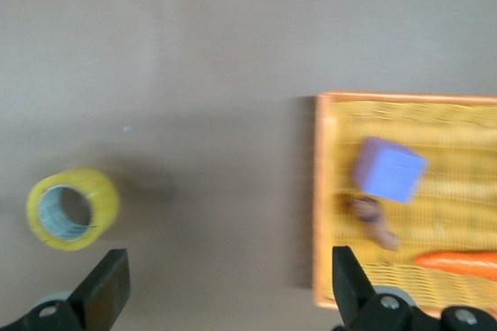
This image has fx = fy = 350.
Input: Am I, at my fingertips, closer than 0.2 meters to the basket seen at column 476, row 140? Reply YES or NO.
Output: NO
